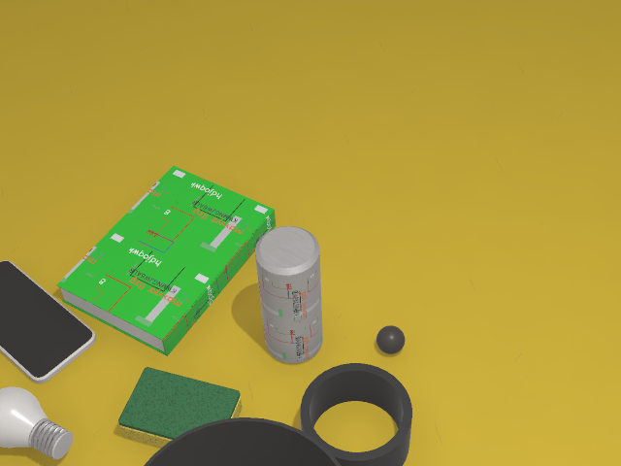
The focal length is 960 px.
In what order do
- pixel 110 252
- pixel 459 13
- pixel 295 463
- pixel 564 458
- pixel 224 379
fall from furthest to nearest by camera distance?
pixel 459 13 > pixel 110 252 > pixel 224 379 > pixel 564 458 > pixel 295 463

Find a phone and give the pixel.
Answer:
[37,326]

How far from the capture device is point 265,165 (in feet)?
3.39

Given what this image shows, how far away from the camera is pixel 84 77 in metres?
1.14

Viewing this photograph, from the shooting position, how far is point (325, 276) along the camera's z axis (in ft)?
3.05

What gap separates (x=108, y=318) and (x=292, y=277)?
220 mm

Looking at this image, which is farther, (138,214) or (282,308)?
(138,214)

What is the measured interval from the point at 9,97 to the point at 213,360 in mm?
459

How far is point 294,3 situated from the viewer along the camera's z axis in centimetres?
123.0

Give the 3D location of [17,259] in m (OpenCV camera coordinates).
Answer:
(-0.293, 0.027, 0.956)

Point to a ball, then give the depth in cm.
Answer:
(390,340), 85.0 cm

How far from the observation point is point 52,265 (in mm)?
950

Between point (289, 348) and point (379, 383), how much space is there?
89 mm

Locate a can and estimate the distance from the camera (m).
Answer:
(290, 293), 0.783 m

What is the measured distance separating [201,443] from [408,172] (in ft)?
1.36

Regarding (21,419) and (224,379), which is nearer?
(21,419)

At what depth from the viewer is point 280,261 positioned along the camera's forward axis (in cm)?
77.0

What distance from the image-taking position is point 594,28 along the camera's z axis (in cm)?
117.6

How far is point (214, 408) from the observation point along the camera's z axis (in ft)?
2.64

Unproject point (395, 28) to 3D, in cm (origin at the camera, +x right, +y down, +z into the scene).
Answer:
(10.6, -25.4, 118.8)

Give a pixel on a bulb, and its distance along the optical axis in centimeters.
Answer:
[30, 424], 78.5 centimeters
